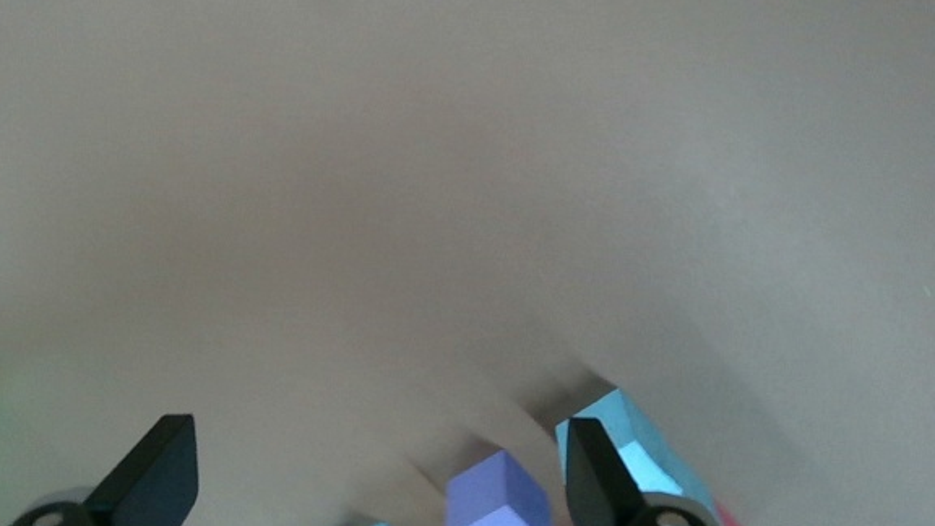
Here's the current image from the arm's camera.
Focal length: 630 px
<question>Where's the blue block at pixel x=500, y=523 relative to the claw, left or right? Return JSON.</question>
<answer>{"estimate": "right"}</answer>
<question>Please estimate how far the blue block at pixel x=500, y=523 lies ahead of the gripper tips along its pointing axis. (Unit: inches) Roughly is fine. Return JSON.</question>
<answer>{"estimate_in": 11}</answer>
